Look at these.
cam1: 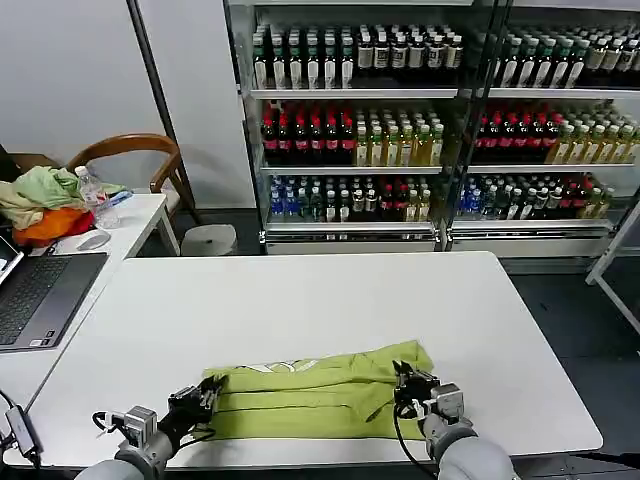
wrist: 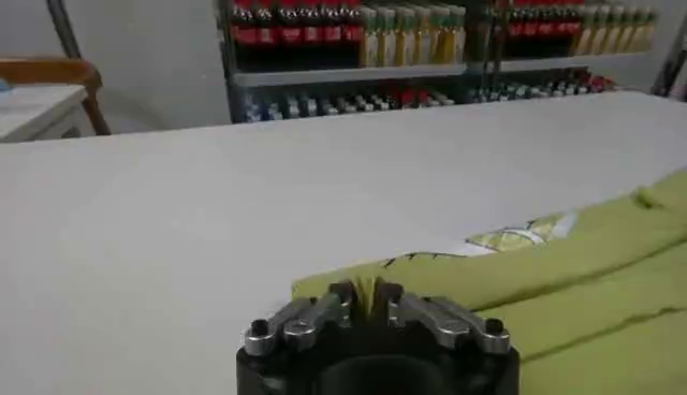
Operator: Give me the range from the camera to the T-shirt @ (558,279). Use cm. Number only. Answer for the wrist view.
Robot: 25.6
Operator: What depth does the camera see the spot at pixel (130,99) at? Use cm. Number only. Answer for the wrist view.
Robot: 165.9
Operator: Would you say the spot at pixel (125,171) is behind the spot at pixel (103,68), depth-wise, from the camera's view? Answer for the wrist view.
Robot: no
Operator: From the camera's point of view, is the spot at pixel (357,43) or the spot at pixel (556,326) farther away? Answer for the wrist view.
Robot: spot at pixel (357,43)
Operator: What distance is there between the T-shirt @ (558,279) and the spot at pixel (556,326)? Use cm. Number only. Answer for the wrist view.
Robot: 4.6
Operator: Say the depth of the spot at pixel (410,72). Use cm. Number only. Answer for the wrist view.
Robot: 133.3
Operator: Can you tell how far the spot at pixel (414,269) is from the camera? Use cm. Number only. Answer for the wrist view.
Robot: 26.2
